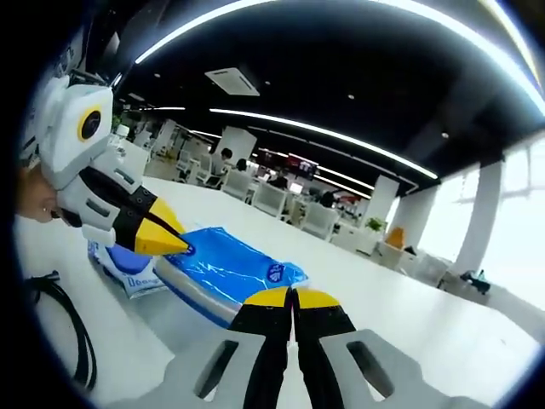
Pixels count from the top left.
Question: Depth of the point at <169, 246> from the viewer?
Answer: 12.1 centimeters

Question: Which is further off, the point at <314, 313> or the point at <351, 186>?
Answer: the point at <351, 186>

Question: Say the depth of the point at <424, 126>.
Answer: 234.6 centimeters

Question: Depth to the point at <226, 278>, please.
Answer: 13.6 centimeters

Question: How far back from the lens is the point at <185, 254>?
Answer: 13.6 centimeters

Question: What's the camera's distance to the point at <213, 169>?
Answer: 320.7 centimeters

